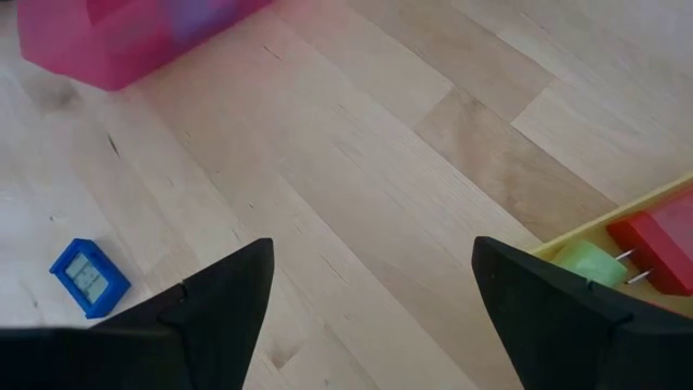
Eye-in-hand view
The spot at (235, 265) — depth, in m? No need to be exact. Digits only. 0.08
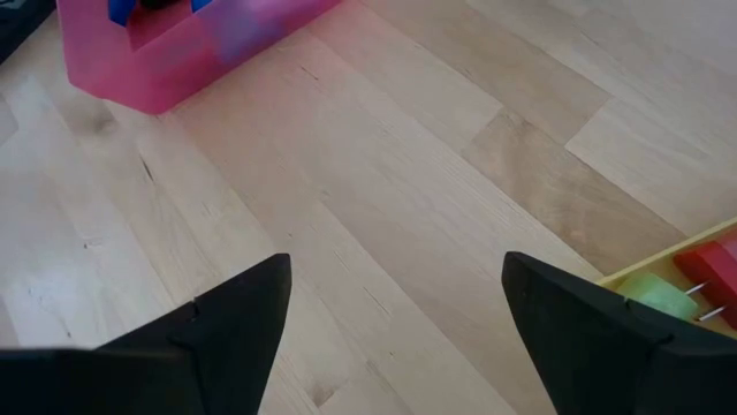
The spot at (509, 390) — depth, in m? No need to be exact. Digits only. 0.22
